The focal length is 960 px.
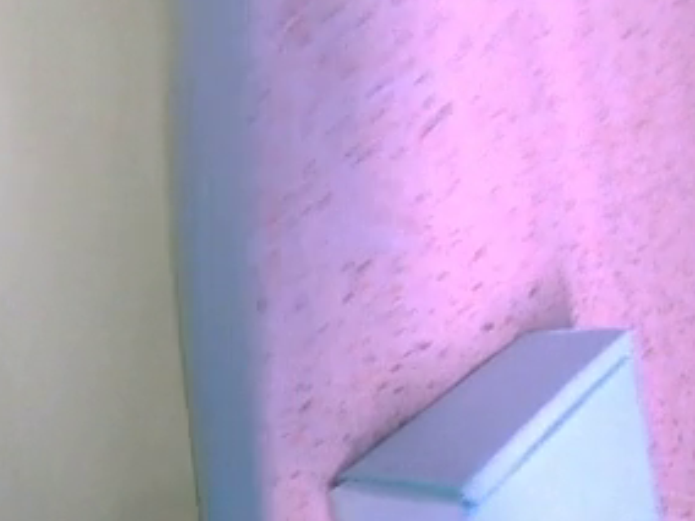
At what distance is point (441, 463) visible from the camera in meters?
0.247

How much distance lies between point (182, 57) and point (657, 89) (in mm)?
266

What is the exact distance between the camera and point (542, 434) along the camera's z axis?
25.8 cm

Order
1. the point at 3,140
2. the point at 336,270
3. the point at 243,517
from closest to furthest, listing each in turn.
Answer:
the point at 3,140, the point at 243,517, the point at 336,270

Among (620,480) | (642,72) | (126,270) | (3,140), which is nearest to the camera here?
(3,140)

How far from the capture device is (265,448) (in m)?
0.239

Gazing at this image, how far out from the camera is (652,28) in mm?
416

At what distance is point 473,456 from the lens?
24.5 centimetres

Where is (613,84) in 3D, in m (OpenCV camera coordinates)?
(0.109, -0.072, 0.385)

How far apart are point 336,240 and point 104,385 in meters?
0.079

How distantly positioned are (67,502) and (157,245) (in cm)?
5.6

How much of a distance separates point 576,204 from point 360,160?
126 mm

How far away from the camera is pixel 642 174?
405mm

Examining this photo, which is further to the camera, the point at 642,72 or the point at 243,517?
the point at 642,72

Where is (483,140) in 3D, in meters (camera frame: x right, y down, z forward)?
(0.045, -0.039, 0.312)

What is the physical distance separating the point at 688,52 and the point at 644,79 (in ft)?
0.186

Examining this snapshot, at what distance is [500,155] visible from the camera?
1.048ft

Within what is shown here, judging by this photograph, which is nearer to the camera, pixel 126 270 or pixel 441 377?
pixel 126 270

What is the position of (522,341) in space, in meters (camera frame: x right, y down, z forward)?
(0.059, 0.027, 0.319)

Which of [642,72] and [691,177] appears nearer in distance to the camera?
[642,72]

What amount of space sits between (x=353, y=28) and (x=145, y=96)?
0.247 ft

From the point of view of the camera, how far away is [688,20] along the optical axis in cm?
44.8

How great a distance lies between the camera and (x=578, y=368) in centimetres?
28.0
